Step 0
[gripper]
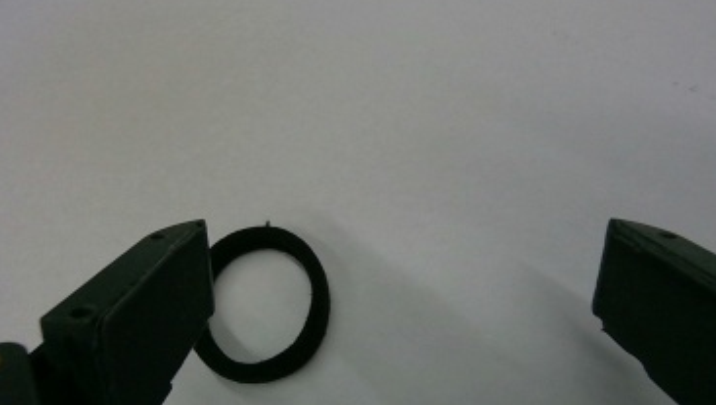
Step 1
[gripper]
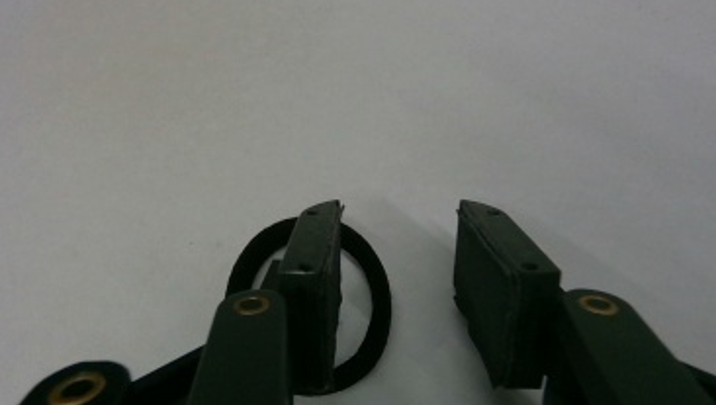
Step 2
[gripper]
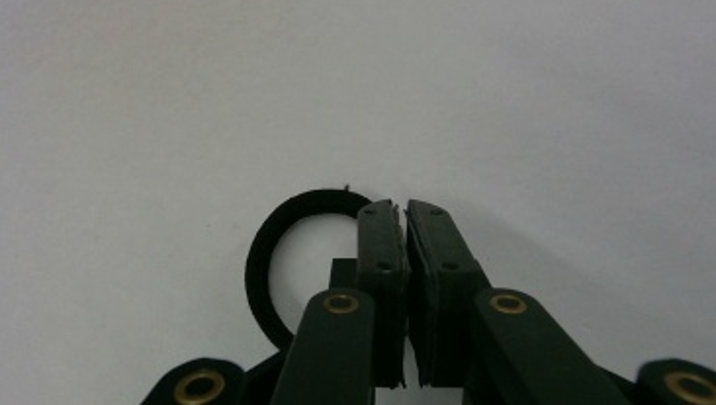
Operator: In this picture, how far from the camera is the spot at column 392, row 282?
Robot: Roughly 7.6cm.
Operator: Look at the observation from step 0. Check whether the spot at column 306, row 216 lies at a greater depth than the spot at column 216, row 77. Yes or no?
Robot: No.
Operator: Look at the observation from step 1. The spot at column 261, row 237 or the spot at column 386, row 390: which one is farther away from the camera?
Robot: The spot at column 261, row 237, by depth.
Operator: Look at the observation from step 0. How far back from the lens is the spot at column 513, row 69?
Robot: Looks like 16.1cm.
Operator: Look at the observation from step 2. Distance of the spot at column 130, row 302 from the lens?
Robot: 12.6cm.
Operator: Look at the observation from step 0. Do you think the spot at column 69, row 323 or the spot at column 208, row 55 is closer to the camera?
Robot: The spot at column 69, row 323 is nearer.
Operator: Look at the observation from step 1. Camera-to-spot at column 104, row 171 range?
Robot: The camera is 14.9cm from the spot at column 104, row 171.
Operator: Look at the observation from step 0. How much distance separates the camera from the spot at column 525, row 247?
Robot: 12.3cm from the camera.
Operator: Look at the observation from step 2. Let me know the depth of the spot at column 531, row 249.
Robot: Close to 11.1cm.
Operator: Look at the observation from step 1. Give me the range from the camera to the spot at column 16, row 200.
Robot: I'd estimate 14.9cm.
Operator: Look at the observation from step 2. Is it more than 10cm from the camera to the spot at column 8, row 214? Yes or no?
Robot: Yes.
